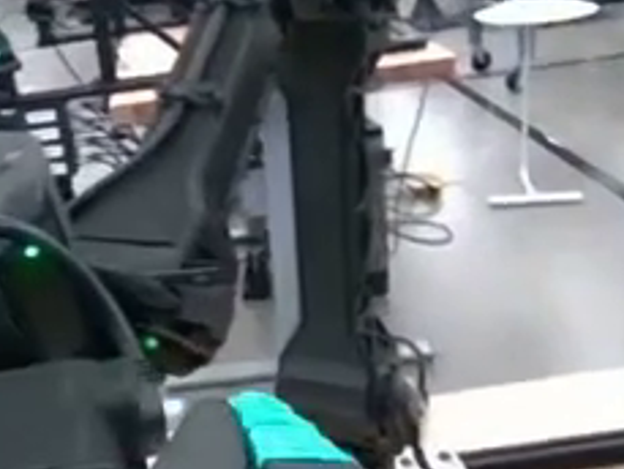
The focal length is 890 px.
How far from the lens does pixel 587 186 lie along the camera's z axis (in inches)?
136.22

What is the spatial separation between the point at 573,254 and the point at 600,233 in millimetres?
190

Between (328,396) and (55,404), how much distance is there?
0.384m

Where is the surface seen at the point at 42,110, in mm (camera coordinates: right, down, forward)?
(-670, -310, 2127)

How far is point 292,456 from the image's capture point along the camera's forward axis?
87 millimetres

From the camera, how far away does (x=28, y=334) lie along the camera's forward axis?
257mm

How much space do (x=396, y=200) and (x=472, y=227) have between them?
0.415 m

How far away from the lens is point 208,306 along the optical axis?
0.350 metres

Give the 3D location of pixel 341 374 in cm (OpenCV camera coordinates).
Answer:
(1.8, 9.2, 58.4)

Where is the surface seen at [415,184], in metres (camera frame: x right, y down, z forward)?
(0.388, -0.193, 3.625)

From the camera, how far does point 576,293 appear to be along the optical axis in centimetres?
269.9

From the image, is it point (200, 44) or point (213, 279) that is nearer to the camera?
point (213, 279)

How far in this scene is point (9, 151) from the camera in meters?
0.287

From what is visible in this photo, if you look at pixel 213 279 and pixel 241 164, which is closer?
pixel 213 279

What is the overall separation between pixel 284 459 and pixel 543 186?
3.526 m

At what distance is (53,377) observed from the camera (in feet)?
0.729

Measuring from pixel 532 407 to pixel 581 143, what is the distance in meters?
3.298

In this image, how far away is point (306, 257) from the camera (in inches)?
22.33

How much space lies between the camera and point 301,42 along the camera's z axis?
51.0cm

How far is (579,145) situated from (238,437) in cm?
397.6
